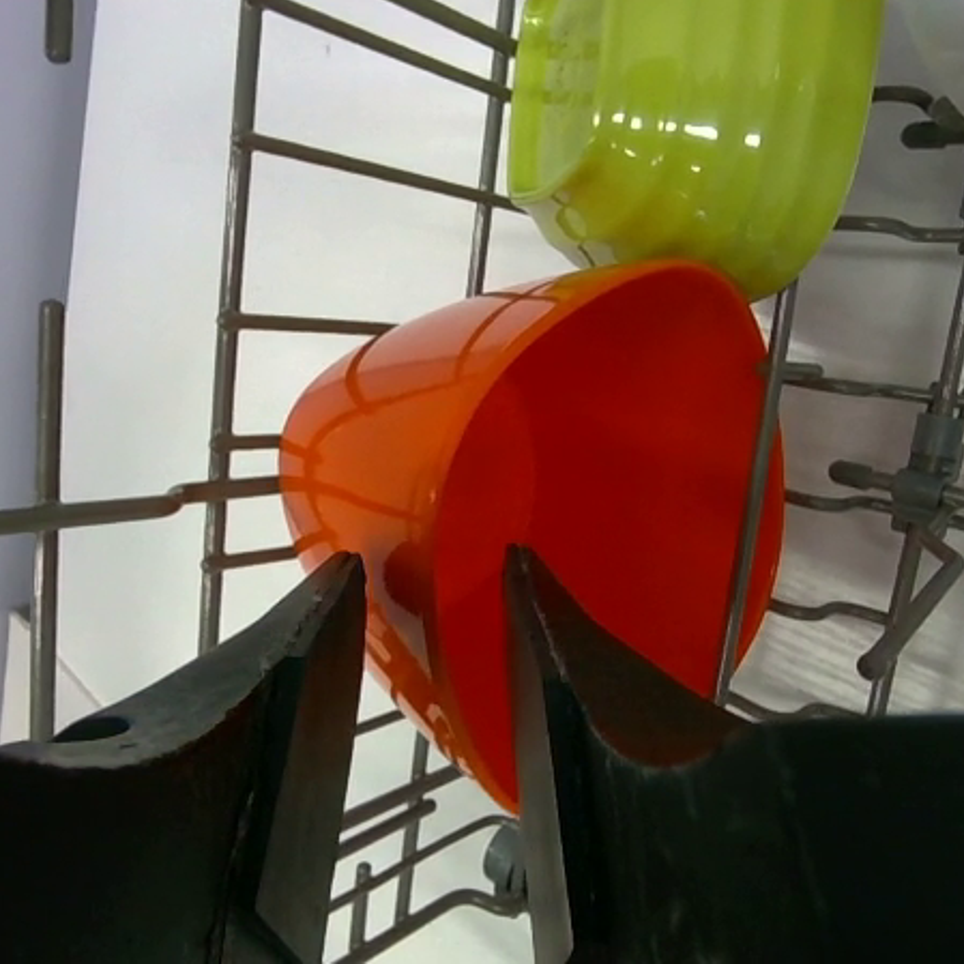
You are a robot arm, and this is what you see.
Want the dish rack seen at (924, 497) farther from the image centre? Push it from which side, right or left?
Left
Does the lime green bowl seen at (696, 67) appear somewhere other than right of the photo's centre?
No
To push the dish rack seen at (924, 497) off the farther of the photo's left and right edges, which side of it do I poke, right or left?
Right
